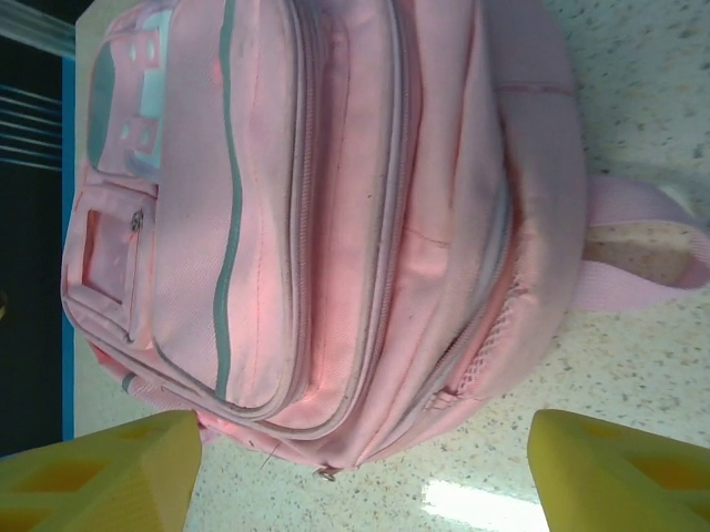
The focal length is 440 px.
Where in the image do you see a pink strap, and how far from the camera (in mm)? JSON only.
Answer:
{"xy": [643, 244], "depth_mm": 194}

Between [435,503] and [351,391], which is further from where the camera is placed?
[435,503]

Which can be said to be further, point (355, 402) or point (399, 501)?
point (399, 501)

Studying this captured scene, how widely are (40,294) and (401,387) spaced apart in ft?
2.258

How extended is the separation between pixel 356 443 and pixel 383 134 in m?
0.142

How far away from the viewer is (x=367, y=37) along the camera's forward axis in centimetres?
16.7

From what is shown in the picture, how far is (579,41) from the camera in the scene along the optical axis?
21.3cm

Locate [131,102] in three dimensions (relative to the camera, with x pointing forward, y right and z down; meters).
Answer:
(0.331, -0.173, -0.129)

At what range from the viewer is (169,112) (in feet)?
0.858

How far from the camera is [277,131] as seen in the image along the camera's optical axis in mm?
179

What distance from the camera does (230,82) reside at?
0.658 feet

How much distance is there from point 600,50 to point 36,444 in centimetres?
81.9

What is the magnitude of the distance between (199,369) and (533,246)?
0.196 meters

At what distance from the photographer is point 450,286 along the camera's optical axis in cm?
16.5

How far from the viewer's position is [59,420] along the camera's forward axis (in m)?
0.664

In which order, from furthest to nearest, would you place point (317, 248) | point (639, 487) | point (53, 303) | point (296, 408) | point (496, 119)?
point (53, 303) → point (296, 408) → point (317, 248) → point (496, 119) → point (639, 487)

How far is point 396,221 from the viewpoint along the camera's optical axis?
17.5 cm

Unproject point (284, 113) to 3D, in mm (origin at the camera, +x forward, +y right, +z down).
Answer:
(175, -29, -63)
